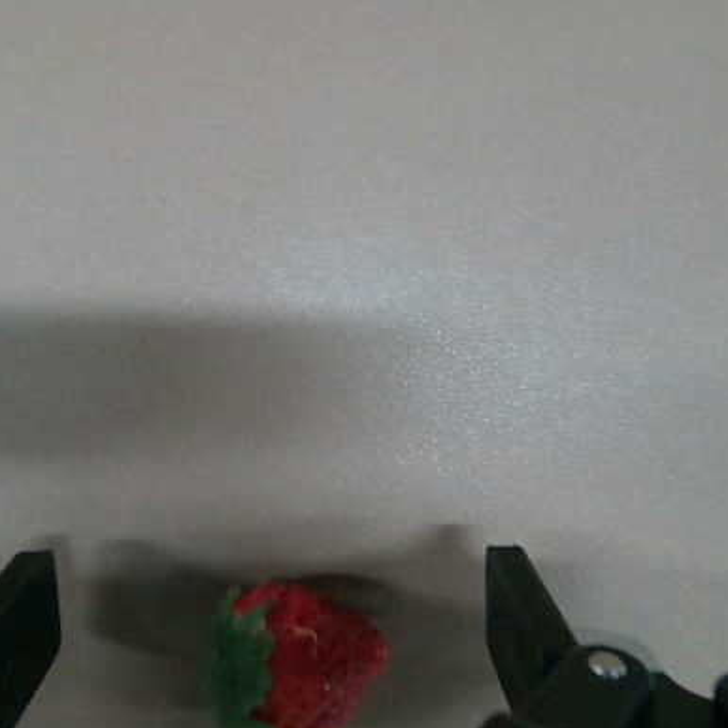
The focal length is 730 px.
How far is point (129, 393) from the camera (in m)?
0.160
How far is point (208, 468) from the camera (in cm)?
15.9
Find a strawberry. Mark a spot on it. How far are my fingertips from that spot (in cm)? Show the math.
Where the fingertips would meet: at (273, 566), depth: about 16.4 cm
Strawberry: at (293, 657), depth: about 13.1 cm
Ahead = object depth - fingertip depth = 13.1 - 16.4 = -3.3 cm
Right of the fingertips: about 0.6 cm
Down from the fingertips: about 0.4 cm
Total distance = sqrt(ahead^2 + right^2 + down^2) = sqrt((-3.3)^2 + 0.6^2 + 0.4^2) = 3.4 cm
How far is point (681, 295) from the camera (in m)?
0.169
